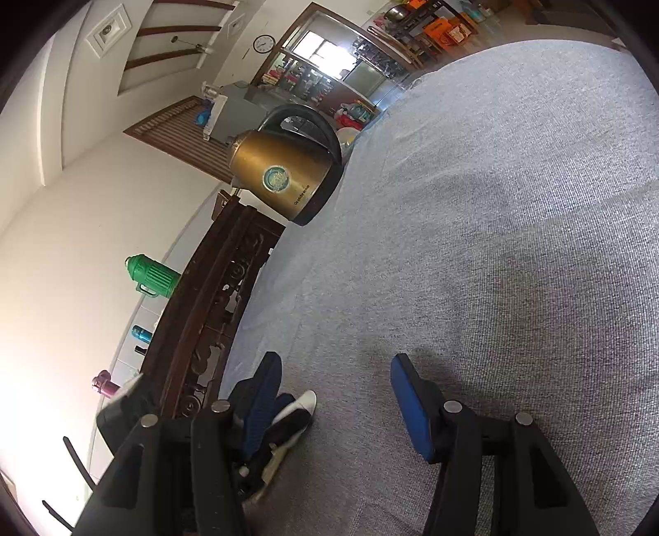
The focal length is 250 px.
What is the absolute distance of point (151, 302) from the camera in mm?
1370

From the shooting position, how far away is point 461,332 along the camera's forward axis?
0.355 ft

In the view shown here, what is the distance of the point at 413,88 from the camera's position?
33.1cm

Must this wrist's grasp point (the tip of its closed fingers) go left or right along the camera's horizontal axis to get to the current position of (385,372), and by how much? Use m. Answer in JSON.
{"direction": "right", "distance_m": 0.029}

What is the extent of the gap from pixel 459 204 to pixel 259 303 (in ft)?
1.402

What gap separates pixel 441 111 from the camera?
21.4 centimetres

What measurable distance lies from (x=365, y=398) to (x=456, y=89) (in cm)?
33.8

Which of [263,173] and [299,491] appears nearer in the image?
[299,491]

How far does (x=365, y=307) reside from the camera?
186 mm

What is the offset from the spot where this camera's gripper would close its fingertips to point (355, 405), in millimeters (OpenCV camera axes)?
(13, 34, 17)

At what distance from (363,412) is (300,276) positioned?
9.60 inches

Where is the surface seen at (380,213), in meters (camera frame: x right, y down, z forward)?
(0.045, -0.074, 0.232)

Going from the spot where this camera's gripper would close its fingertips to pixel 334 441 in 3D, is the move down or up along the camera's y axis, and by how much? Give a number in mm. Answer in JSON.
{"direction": "down", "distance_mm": 61}

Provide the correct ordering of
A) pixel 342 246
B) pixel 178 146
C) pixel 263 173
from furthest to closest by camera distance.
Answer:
pixel 178 146 → pixel 263 173 → pixel 342 246

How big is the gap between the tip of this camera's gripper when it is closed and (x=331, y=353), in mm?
68

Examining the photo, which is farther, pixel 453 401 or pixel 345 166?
pixel 345 166

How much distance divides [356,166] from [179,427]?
40.4 centimetres

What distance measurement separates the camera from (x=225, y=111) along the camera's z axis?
2.087m

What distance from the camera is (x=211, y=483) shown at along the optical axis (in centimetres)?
4.4

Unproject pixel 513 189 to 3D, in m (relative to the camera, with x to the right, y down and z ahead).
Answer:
(0.102, -0.057, 0.108)

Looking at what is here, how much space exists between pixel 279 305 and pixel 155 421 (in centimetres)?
31.7

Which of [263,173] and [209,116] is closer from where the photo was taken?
[263,173]

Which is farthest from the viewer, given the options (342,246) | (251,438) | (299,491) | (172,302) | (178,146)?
(178,146)

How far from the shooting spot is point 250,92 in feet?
7.174

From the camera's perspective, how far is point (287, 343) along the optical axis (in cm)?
28.2

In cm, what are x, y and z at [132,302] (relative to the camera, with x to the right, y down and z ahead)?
(-131.6, 7.2, 127.9)

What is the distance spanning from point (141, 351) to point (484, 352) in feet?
4.387
